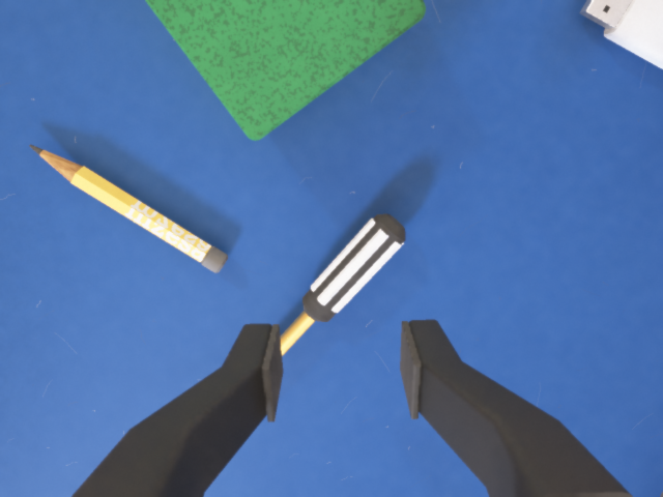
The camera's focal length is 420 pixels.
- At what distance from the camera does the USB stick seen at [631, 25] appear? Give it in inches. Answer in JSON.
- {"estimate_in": 5.5}
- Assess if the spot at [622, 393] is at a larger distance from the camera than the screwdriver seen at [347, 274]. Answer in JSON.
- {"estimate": true}
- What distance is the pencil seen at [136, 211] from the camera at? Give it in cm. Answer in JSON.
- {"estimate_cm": 16.5}
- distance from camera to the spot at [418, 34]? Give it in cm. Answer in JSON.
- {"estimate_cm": 14.9}
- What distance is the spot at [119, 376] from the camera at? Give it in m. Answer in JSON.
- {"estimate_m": 0.207}
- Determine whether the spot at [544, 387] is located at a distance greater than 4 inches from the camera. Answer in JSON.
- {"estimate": true}
